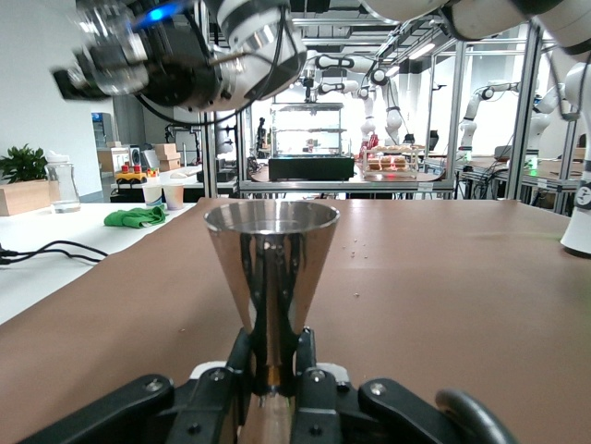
[request] What's the distance to the jigger @ (271, 258) from the camera position? I need it in inches. Leave out the unit.
[reply] 4.4
[request] Am I right that the point at (375, 223) is closer to the camera than the point at (305, 337), or not? Yes or no?
[reply] no
[request] Which one is closer up, the point at (135, 48) or the point at (66, 167)?
[reply] point at (135, 48)
[request] Find the distance between the point at (95, 397) and the camera. I need it in inches. Leave out the unit.
[reply] 13.1
[request] Is the camera closer to the point at (11, 209) than to the point at (100, 397)? Yes or no?
[reply] no
[request] What's the spatial distance between the point at (11, 209) and the jigger @ (271, 258)? I need it in inches. Leave out the unit.
[reply] 56.8
[request] What distance separates the point at (95, 397) from the point at (66, 167)? I need it in inches. Leave out the unit.
[reply] 45.0
[request] What distance is there between the point at (305, 337) and the point at (135, 48)? I need it in inches. Leave out the unit.
[reply] 13.0
